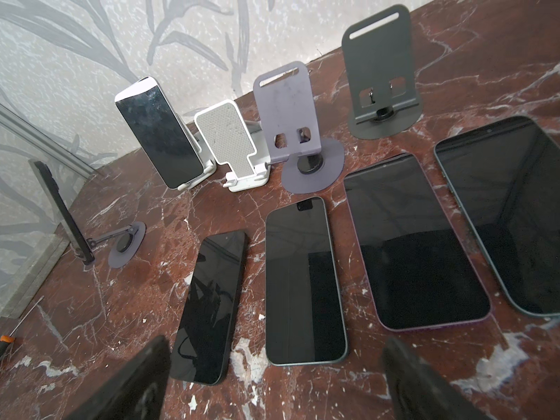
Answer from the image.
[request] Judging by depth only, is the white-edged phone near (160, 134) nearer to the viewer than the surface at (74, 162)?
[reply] yep
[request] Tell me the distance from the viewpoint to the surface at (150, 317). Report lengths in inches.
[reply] That's 11.6 in.
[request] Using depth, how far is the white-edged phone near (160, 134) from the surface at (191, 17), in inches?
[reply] About 9.6 in.
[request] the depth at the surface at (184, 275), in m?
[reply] It's 0.305 m away.
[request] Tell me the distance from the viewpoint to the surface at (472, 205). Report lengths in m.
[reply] The surface at (472, 205) sits about 0.191 m away.
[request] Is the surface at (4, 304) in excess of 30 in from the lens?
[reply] nope
